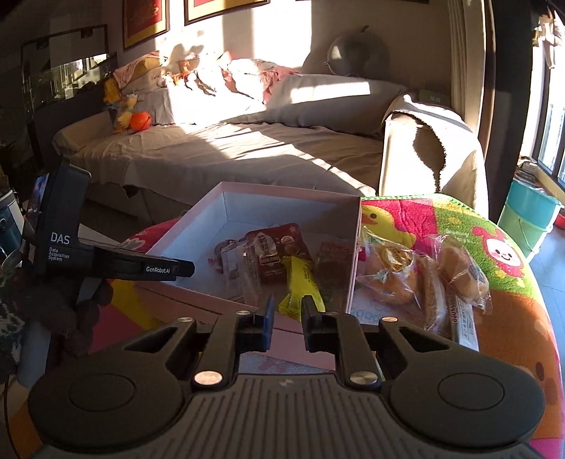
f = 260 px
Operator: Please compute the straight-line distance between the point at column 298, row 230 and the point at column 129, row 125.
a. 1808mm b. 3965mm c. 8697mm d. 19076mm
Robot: a
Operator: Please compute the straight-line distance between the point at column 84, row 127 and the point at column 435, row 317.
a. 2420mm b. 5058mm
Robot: a
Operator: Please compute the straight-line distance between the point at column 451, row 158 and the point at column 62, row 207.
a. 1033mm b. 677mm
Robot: b
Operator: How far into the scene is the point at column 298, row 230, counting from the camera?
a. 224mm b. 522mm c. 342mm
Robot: c
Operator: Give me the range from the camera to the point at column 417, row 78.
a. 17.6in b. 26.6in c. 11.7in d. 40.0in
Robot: d
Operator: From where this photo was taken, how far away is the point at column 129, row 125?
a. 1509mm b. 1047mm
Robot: a
